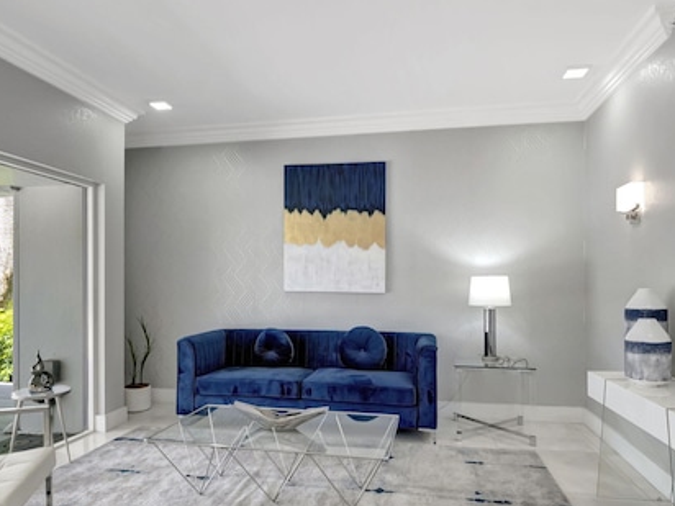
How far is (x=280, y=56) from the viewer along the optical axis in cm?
369

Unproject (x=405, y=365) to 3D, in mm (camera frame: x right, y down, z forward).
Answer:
(590, 991, 4505)

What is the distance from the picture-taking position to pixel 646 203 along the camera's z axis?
3.41 m

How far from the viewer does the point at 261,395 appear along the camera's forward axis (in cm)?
417

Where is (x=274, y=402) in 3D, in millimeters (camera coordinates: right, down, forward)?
(-510, 1209, 4147)

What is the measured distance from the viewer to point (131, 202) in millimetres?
5455

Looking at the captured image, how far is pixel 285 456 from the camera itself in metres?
3.46

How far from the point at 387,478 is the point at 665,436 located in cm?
156

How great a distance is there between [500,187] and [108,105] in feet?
11.2

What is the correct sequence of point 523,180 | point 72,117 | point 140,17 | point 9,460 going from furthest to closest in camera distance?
point 523,180 → point 72,117 → point 140,17 → point 9,460

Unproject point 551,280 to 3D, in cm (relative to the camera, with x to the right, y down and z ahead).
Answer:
(188, 26, 464)

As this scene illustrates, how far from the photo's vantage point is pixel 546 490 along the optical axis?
2993mm

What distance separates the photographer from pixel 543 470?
10.9 ft

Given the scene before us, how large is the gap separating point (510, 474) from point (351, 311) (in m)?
2.12

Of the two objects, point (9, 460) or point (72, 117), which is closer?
point (9, 460)

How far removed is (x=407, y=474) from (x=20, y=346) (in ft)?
9.31

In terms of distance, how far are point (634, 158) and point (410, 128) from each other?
1.93 metres

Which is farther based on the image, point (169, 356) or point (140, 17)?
point (169, 356)

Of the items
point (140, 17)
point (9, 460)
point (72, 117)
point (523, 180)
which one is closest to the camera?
point (9, 460)

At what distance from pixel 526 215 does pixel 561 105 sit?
38.0 inches

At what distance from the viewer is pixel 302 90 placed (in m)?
4.30

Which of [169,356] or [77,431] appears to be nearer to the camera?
[77,431]

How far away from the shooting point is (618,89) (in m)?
3.93
